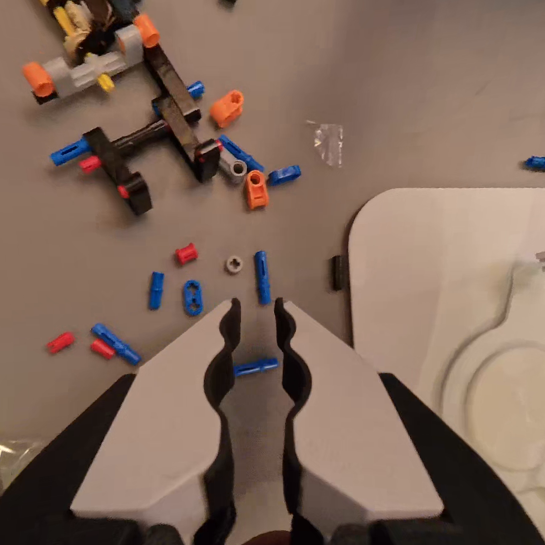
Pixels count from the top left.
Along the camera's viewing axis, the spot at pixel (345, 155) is 19cm out.
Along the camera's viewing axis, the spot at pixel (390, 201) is 19cm out.
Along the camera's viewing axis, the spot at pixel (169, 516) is 6cm out.
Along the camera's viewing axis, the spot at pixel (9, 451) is 14cm out.
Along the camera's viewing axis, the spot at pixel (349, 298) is 18cm out.
